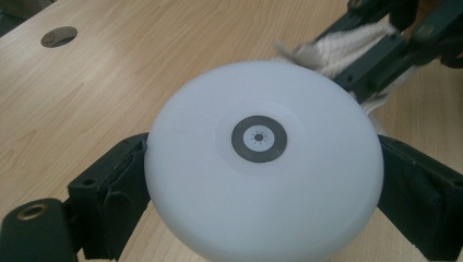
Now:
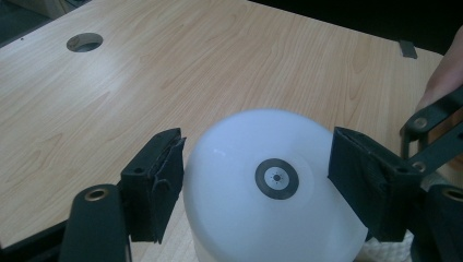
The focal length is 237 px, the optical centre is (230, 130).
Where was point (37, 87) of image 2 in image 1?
[12, 87]
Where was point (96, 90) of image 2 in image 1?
[70, 83]
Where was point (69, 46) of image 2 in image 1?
[44, 43]
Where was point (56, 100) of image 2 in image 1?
[30, 98]
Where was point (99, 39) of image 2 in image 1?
[75, 32]
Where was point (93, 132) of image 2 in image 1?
[66, 126]
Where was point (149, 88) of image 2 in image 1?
[123, 75]
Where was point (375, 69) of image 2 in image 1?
hidden
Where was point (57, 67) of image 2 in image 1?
[31, 64]
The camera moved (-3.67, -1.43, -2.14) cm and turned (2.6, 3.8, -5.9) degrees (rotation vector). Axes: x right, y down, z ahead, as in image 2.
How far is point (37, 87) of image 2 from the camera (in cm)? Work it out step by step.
Same point in image 1: (12, 87)
Lens distortion: small
Corrected for the turn = (12, 87) rotated by (-2.6, -3.8, 5.9) degrees = (-11, 71)
Disparity in x = -11 - 37 = -48 px
Pixels from centre = -11 - 230 = -241 px
Depth = (focal length · move right - pixels from centre · move ahead) / disparity = (237 · (-3.67) - (-241) · (-2.14)) / (-48) = (-869.79 - 515.74) / (-48) = -1385.53 / (-48) = 28.9 cm
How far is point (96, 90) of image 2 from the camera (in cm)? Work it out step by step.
Same point in image 1: (70, 83)
Lens distortion: small
Corrected for the turn = (70, 83) rotated by (-2.6, -3.8, 5.9) degrees = (53, 75)
Disparity in x = 53 - 96 = -43 px
Pixels from centre = 53 - 230 = -177 px
Depth = (focal length · move right - pixels from centre · move ahead) / disparity = (237 · (-3.67) - (-177) · (-2.14)) / (-43) = (-869.79 - 378.78) / (-43) = -1248.57 / (-43) = 29.0 cm
